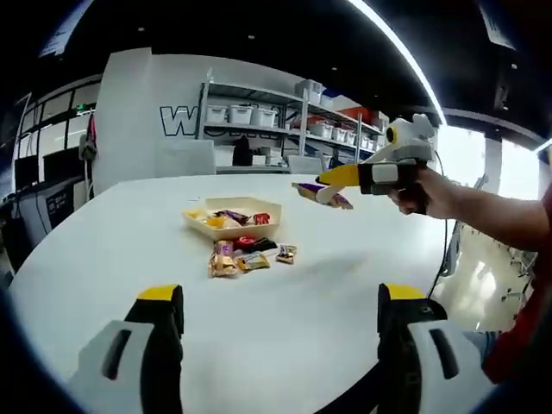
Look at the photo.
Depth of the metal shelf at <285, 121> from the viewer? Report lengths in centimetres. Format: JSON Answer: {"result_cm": 299.2}
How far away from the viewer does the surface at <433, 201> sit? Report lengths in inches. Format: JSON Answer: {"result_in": 7.9}
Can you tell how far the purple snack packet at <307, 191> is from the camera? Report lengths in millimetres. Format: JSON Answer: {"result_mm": 239}
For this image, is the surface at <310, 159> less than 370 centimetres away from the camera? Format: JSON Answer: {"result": true}
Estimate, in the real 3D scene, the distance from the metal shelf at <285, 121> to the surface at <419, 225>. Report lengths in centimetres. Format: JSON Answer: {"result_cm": 301.7}
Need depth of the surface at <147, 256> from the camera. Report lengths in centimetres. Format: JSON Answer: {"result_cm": 22.1}
